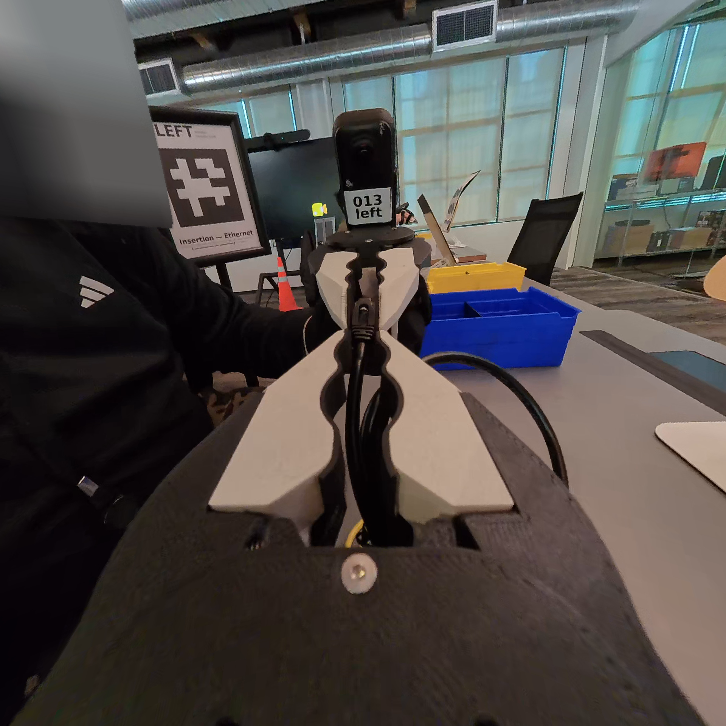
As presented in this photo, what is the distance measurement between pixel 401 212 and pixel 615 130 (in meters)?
2.972

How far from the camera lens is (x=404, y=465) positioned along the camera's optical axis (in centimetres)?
7.2

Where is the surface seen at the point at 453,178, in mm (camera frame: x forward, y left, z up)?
(4719, -1403, 2862)

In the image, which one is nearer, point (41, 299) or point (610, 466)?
point (41, 299)

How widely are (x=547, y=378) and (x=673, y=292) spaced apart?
12.893 ft

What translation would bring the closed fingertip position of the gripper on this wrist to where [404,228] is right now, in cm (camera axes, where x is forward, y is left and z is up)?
(11.0, -3.5, 10.1)

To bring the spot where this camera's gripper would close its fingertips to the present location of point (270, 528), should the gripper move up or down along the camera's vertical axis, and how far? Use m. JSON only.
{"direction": "down", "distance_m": 0.047}

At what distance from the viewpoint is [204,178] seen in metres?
0.697

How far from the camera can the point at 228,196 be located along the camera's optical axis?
2.419 feet

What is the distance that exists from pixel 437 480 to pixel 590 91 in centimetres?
597.0

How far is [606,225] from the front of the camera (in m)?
4.477

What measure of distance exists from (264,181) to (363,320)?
4.193 m

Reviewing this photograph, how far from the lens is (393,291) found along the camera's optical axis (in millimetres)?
171

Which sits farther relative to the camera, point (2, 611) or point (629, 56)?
point (629, 56)

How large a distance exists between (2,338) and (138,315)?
4.15 inches

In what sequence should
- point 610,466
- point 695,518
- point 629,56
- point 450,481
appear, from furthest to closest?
point 629,56, point 610,466, point 695,518, point 450,481

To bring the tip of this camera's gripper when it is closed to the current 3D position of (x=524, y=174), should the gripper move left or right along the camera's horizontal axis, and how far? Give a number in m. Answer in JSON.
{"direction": "right", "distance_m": 2.444}

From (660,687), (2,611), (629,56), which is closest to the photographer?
(660,687)

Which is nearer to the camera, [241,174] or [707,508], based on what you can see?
[707,508]

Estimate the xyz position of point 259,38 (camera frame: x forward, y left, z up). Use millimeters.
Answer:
(3869, 1319, 4124)

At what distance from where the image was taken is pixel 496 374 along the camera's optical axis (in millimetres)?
160

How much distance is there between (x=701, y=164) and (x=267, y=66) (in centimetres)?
559.7

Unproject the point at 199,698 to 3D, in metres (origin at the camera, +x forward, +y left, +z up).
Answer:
(0.038, 0.020, -0.042)

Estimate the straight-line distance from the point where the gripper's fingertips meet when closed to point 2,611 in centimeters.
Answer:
30.4

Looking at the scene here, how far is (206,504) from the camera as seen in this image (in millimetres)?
63

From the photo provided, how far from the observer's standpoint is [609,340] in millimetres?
616

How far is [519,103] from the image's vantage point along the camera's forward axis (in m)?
4.282
